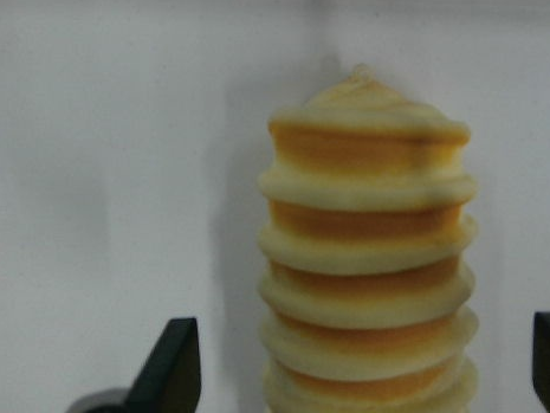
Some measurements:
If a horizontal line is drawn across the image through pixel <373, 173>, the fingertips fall below it.
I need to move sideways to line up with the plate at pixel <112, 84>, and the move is 0.08 metres left.
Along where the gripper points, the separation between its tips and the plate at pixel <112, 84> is 0.02 metres.
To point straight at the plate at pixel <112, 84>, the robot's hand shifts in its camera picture up.
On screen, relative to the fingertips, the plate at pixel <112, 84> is higher.
